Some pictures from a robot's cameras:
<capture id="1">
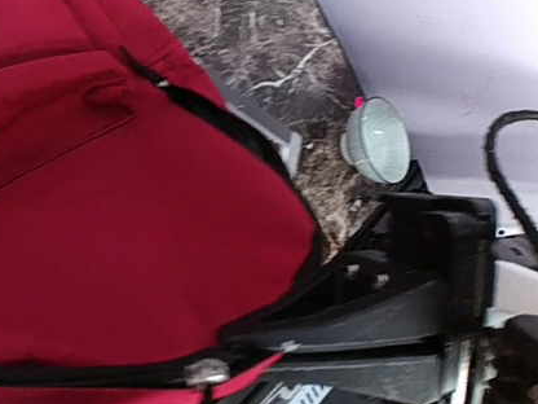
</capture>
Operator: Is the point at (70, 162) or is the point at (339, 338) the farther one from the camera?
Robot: the point at (70, 162)
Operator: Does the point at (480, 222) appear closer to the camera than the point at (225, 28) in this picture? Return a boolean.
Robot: true
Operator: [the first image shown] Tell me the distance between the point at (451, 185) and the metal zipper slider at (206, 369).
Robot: approximately 26.2 inches
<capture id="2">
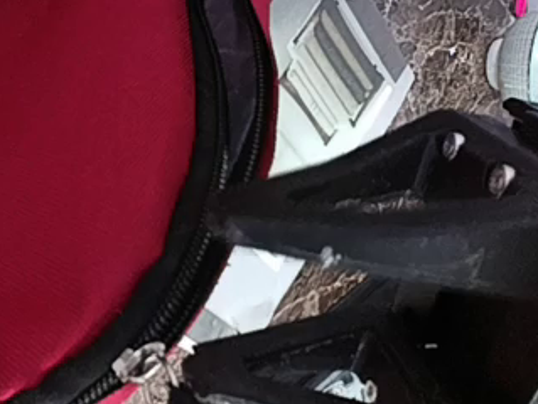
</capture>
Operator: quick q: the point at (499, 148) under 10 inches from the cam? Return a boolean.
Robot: true
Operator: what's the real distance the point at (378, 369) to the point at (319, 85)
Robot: approximately 7.7 inches
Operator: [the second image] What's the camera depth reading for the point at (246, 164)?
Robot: approximately 7.4 inches
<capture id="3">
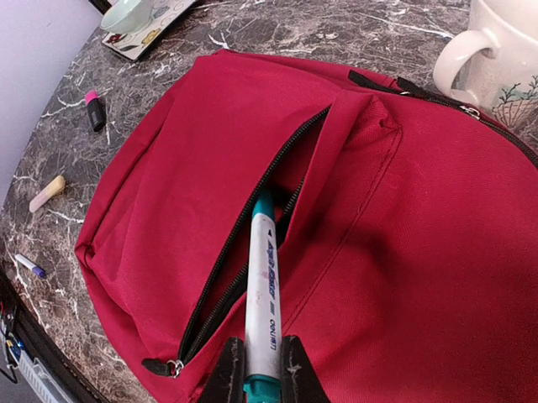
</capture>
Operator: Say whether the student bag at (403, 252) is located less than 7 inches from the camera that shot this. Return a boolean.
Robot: true
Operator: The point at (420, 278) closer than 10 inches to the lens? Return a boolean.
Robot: true
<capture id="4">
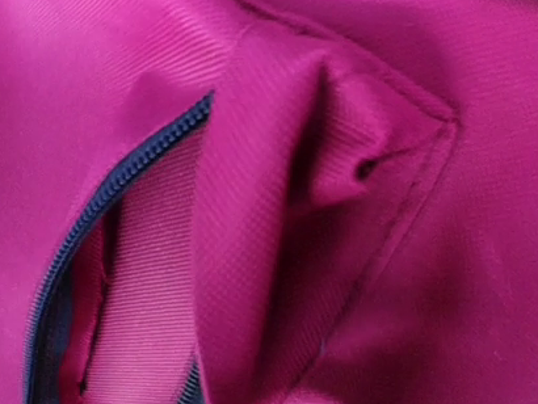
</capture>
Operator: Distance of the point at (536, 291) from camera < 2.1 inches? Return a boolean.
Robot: false
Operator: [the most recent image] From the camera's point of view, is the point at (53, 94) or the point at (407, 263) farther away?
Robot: the point at (53, 94)
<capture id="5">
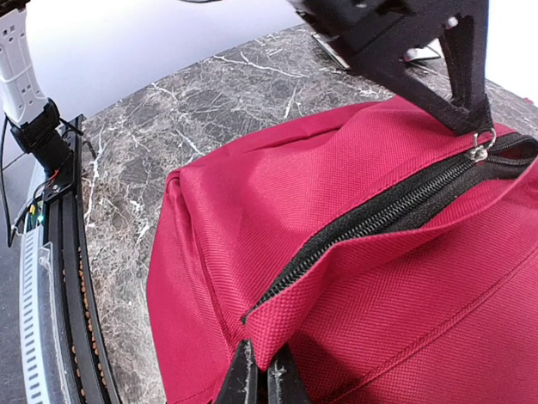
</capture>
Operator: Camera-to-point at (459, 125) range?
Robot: approximately 4.5 inches
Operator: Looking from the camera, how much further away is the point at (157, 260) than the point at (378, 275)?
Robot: approximately 4.7 inches
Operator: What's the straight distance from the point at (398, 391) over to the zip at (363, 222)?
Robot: approximately 2.8 inches
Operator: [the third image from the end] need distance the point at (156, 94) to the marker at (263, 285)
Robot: approximately 14.8 inches
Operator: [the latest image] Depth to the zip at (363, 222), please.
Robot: approximately 3.9 inches
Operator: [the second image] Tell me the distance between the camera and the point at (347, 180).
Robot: approximately 5.1 inches
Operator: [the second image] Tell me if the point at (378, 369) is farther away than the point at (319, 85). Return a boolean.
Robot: false
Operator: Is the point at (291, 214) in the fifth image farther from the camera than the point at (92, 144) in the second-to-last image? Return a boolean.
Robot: true
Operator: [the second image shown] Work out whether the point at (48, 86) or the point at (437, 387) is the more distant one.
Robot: the point at (48, 86)
